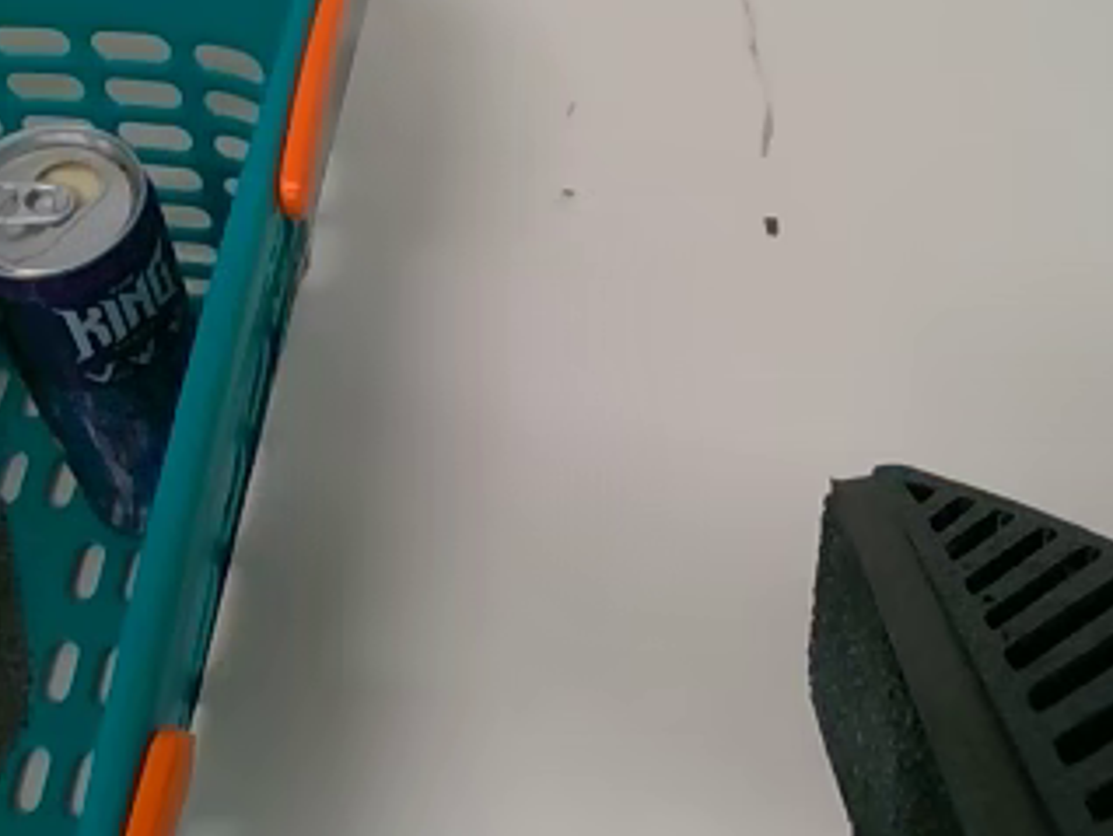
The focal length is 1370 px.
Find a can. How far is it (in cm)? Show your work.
Pixel: (57, 218)
Endpoints: (16, 362), (179, 274)
Apparent size = √((179 − 16)² + (362 − 274)²) = 185 px
Physical size ≈ 5.3 cm
Depth = focal length × physical size / apparent size = 1370 × 5.3 / 185 = 39.2 cm
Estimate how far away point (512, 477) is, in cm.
34.3
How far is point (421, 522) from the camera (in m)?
0.336
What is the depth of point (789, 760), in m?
0.304
